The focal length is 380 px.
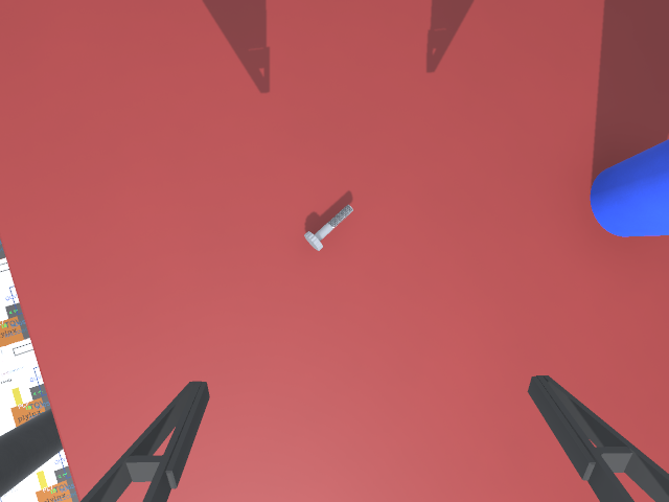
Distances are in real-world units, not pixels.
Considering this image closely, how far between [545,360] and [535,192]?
10.4 centimetres

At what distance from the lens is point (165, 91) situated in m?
0.211

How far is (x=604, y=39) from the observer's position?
0.856ft

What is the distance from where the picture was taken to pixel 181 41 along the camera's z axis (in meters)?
0.215

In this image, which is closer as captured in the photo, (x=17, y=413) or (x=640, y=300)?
(x=640, y=300)

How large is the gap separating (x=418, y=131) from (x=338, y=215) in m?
0.076

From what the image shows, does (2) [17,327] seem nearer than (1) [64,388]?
No

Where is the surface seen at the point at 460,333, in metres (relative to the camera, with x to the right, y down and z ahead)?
(0.075, 0.049, 0.226)

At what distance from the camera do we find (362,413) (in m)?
0.212

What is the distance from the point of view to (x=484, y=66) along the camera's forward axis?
244mm

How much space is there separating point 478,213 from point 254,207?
135 mm

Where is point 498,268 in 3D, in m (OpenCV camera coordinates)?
(0.100, 0.011, 0.233)

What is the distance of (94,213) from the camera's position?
0.200 meters

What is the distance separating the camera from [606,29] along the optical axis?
0.262 metres

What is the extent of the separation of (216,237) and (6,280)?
114.1 centimetres

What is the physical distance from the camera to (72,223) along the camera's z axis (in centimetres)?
19.8
